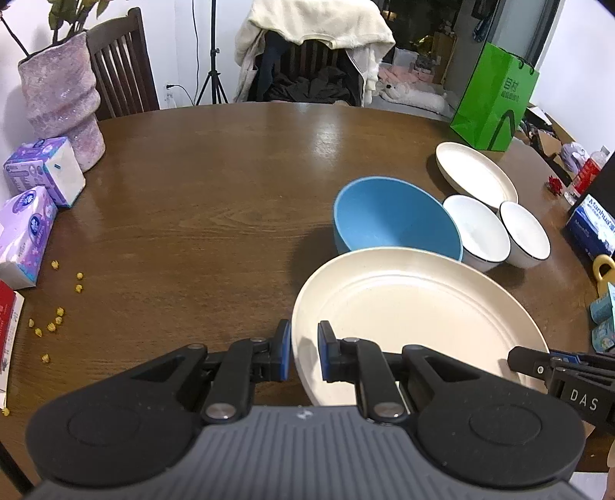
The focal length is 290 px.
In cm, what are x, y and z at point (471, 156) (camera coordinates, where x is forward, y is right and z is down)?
(55.3, 38.2, -23.0)

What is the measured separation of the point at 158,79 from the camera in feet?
3.584

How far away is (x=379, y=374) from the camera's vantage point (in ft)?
0.254

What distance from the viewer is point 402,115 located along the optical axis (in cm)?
65.2

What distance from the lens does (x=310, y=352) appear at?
0.158 m

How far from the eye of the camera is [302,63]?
1.135 m

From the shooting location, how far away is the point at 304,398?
0.842ft

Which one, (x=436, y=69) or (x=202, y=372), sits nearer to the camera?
(x=202, y=372)

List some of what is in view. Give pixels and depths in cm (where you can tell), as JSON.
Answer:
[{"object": "pink vase", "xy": [63, 100]}, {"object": "round wooden table", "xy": [211, 173], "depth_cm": 42.4}, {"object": "blue bowl", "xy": [391, 219], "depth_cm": 37.0}, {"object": "large cream plate", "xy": [415, 307], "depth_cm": 21.3}]

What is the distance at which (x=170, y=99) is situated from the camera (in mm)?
1288

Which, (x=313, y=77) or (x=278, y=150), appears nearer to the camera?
(x=278, y=150)

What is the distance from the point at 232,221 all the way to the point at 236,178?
0.298ft

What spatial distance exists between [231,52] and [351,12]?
2.497 feet

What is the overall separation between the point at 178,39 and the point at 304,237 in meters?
1.661

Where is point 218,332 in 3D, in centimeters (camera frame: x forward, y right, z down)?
(28.4, -9.0, 7.9)

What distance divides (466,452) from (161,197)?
44.0 centimetres

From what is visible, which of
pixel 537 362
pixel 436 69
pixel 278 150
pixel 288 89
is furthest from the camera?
pixel 436 69

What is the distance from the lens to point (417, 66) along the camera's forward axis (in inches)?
123.17
